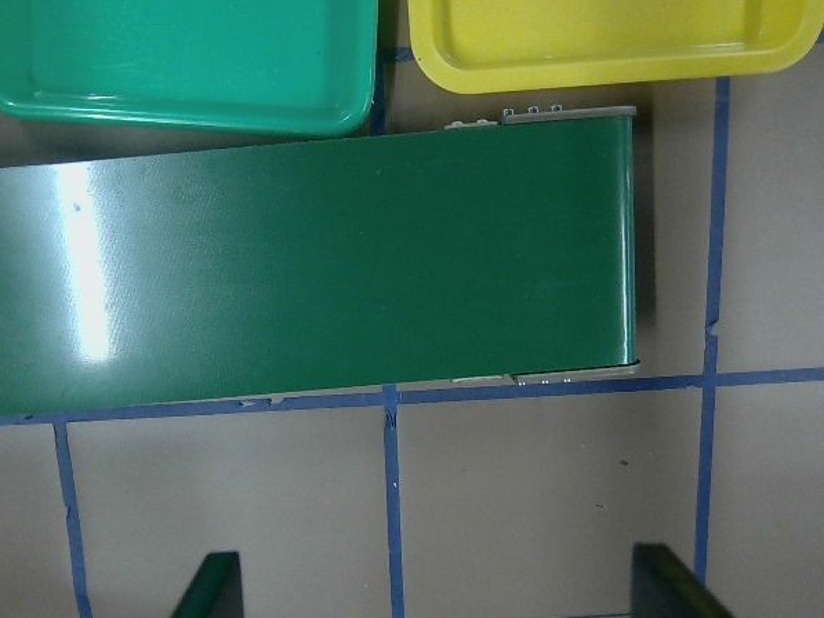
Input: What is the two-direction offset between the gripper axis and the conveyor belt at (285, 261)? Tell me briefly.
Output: Move 72 mm left and 74 mm up to align with the conveyor belt at (285, 261).
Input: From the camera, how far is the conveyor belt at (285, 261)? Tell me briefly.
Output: Depth: 383 mm.
